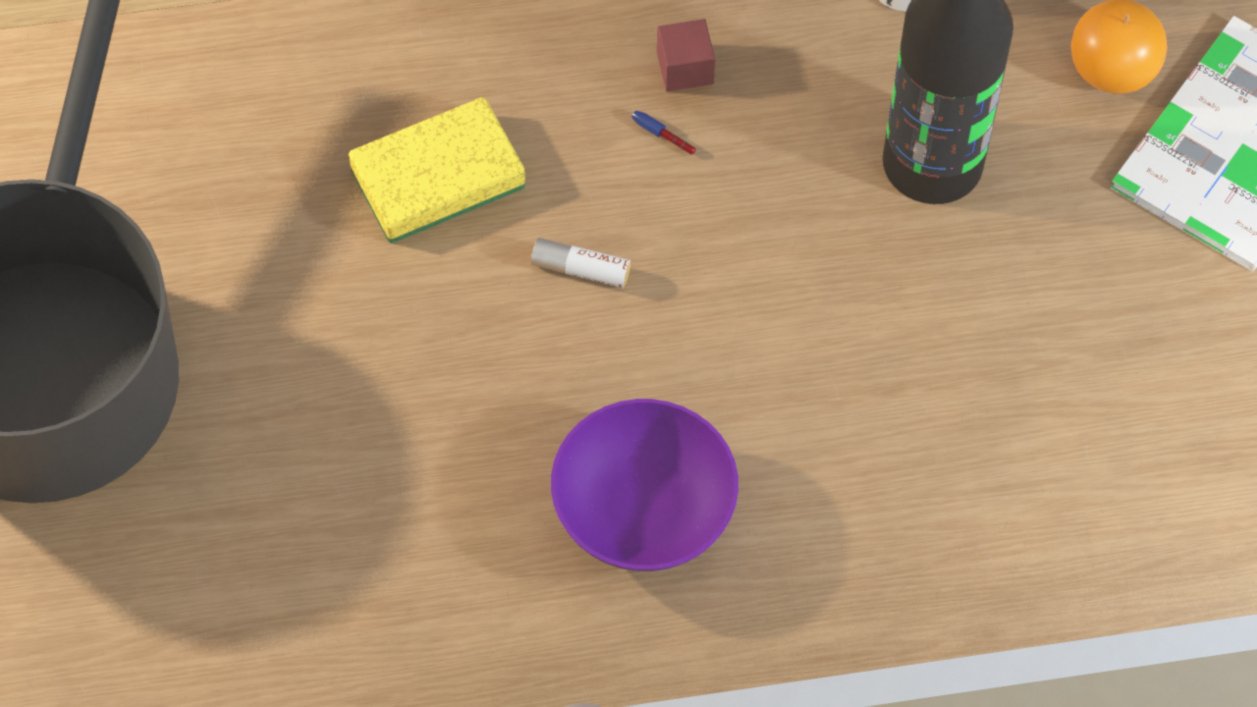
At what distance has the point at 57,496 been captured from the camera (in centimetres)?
227.9

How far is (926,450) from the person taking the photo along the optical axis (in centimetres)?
231.3

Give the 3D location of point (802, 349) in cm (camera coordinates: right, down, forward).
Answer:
(12.6, -0.3, 234.9)

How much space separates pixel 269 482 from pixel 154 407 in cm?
9.8

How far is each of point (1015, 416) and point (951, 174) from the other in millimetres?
186

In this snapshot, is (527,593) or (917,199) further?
(917,199)

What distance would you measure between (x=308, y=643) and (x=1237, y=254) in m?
0.734

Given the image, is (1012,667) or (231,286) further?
(231,286)

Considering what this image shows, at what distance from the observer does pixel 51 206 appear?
2298 mm

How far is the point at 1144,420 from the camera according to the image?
2.326 meters

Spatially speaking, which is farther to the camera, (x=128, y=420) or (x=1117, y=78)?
(x=1117, y=78)

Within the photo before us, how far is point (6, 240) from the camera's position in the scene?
2.332m

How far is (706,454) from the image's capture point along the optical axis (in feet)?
7.506

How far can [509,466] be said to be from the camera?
2303mm

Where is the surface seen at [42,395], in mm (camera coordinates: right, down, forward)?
(-419, 30, 2320)

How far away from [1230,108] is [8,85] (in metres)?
0.919

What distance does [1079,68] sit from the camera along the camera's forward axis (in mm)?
2426
